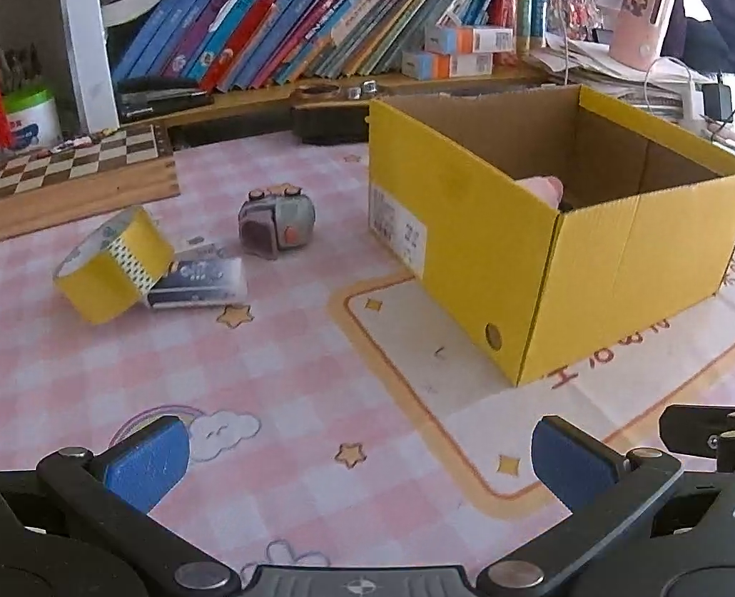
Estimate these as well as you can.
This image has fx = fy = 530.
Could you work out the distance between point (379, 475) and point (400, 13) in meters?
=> 0.708 m.
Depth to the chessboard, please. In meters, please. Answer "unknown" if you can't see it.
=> 0.455 m.
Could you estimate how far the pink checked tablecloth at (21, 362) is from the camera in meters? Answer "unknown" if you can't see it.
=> 0.319 m.
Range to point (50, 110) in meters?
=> 0.596 m.
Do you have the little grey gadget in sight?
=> Yes.
